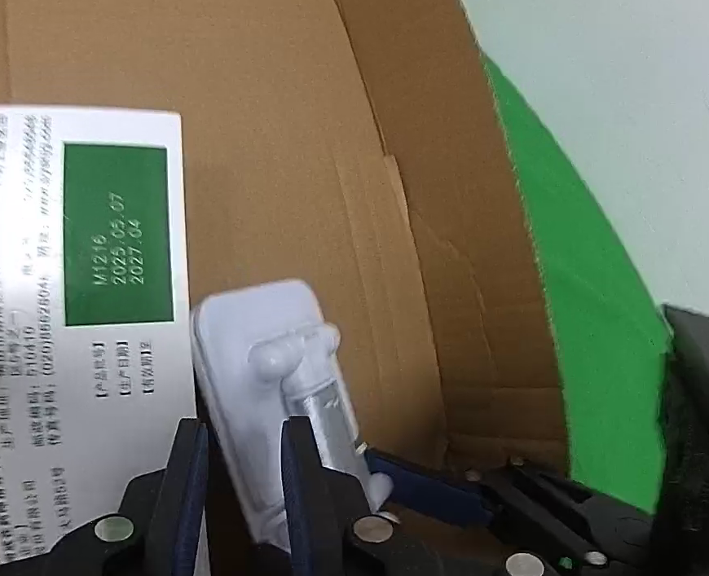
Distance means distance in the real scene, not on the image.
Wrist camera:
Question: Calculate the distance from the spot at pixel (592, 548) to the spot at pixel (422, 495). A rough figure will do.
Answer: 3 in

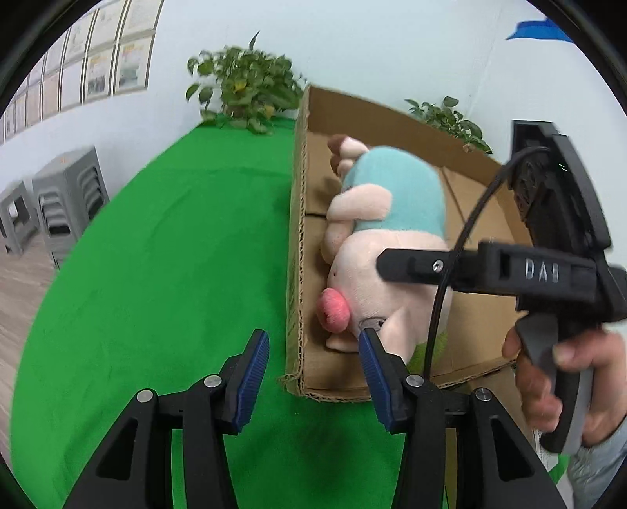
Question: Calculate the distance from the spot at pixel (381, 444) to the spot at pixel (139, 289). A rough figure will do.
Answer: 11 in

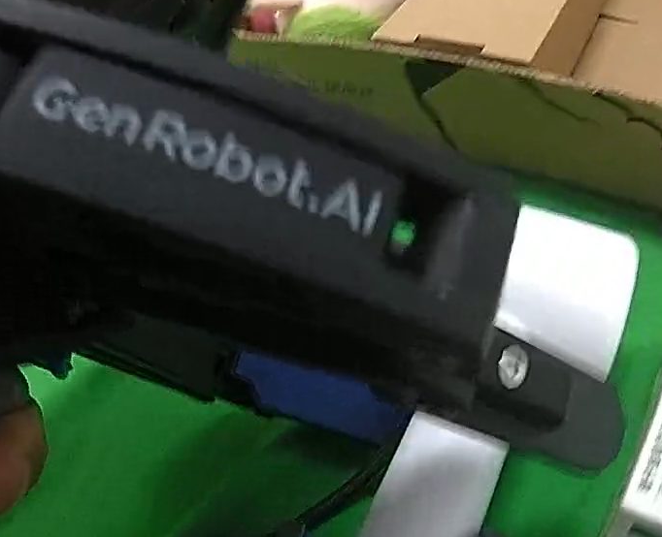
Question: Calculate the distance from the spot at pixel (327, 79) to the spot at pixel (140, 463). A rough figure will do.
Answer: 7 in

